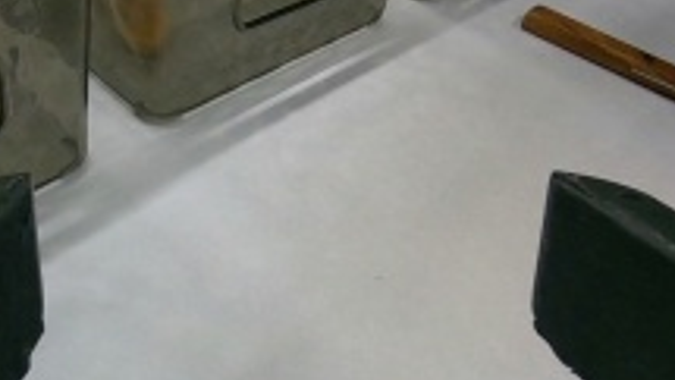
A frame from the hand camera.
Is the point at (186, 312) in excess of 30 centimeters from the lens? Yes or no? no
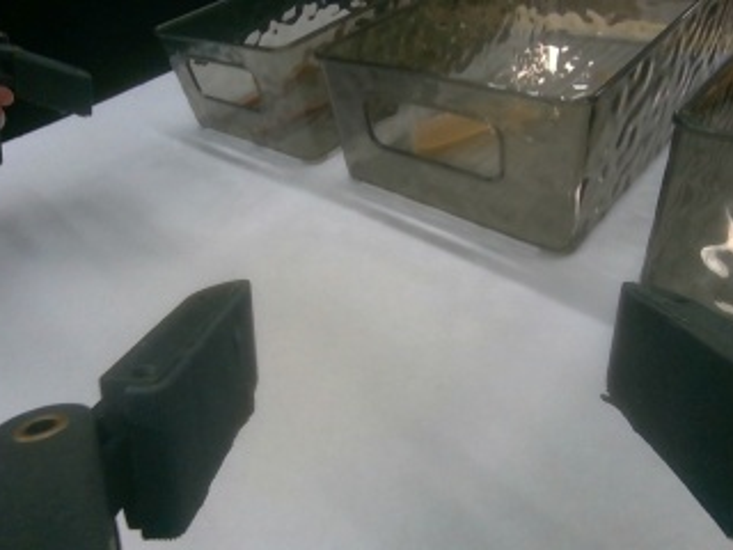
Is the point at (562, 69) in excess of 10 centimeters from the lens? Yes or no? yes
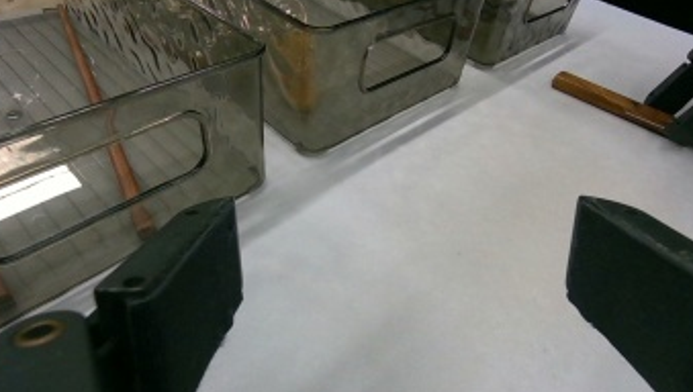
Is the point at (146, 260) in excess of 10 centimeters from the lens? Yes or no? no
